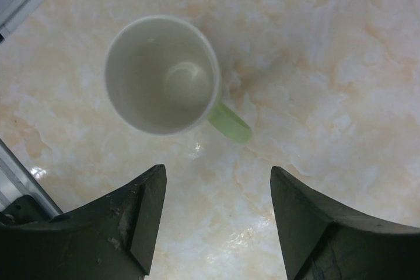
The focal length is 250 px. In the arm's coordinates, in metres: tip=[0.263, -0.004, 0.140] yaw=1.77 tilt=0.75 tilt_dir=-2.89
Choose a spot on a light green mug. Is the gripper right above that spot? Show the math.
Light green mug: at (163, 72)
Spot straight below the gripper: (221, 144)
Gap right in the picture ~ -0.060 m
Gap up in the picture ~ 0.076 m
Picture right, in the arm's axes = (cos(yaw), sin(yaw)) = (cos(1.77), sin(1.77)) = (-0.198, 0.980)
Picture up, in the arm's axes = (-sin(yaw), cos(yaw)) = (-0.980, -0.198)
Move = gap right * picture right + gap up * picture up = -0.060 * (-0.198, 0.980) + 0.076 * (-0.980, -0.198) = (-0.063, -0.074) m
Target = tip + move = (0.263, -0.004) + (-0.063, -0.074) = (0.200, -0.078) m
Length of the move = sqrt((-0.063)**2 + (-0.074)**2) = 0.097 m
Lined up (within 0.02 m)? 0.097 >= 0.02, so no
